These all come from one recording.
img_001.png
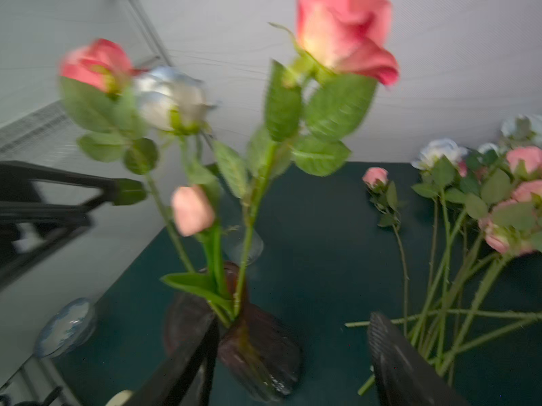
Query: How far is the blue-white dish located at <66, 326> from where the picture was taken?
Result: The depth is 60.0 centimetres.
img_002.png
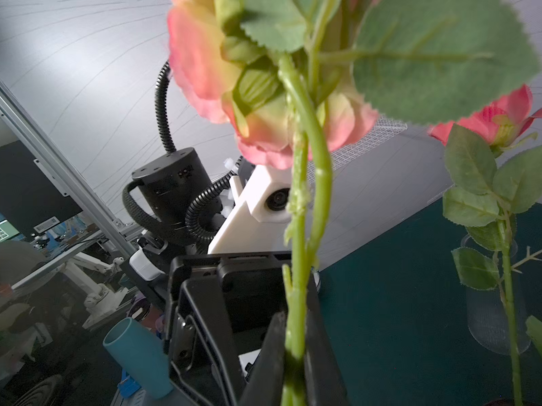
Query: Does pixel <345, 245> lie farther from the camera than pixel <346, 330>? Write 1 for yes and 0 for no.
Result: 1
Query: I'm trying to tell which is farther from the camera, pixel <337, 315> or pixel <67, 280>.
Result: That would be pixel <67, 280>.
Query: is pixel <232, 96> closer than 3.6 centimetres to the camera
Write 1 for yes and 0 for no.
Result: 0
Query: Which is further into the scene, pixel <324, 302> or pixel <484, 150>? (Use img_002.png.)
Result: Pixel <324, 302> is farther.
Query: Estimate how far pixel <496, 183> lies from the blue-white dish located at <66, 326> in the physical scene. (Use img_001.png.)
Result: About 96.1 centimetres apart.
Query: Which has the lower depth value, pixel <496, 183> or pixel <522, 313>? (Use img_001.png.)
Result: Pixel <522, 313> is closest.
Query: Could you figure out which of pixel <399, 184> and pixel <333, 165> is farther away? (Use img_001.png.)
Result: That would be pixel <399, 184>.
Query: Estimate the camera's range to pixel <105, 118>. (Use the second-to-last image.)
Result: About 25.1 centimetres.
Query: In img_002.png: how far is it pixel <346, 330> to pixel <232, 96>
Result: About 59.6 centimetres.
